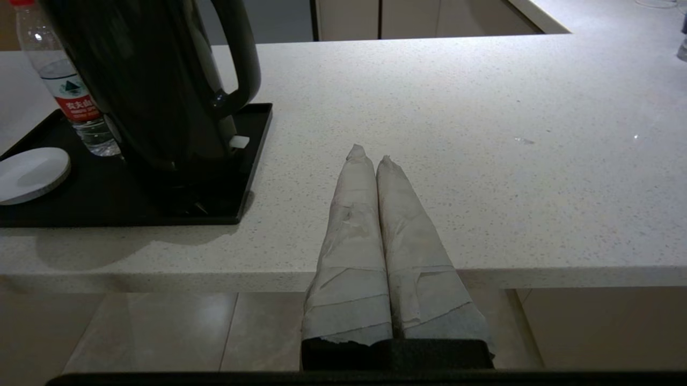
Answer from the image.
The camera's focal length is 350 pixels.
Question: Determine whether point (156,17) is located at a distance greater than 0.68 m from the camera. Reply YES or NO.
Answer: NO.

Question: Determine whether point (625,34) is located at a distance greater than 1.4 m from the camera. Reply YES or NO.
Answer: NO.

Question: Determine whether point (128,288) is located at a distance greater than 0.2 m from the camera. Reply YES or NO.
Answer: YES.

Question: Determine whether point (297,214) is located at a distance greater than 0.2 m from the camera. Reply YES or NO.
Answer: YES.

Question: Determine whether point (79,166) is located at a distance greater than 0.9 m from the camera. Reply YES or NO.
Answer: NO.

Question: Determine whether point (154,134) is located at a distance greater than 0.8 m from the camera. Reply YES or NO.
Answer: NO.

